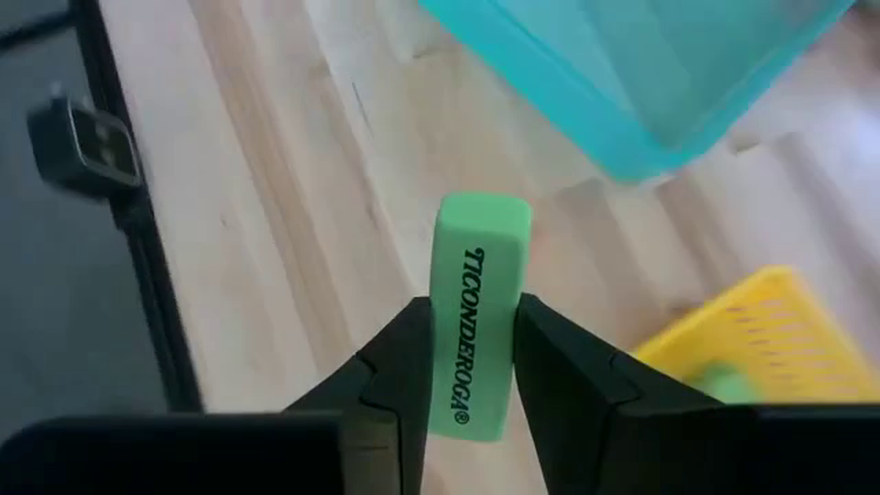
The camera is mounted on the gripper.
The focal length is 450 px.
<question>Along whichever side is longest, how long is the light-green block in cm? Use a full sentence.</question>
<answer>In real life, the light-green block is about 5.7 cm long.</answer>
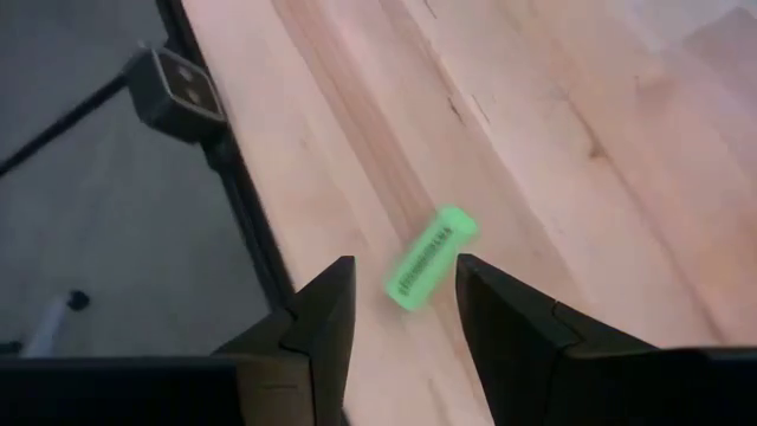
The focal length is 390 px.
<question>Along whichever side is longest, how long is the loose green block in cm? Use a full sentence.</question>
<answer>In real life, the loose green block is about 6.0 cm long.</answer>
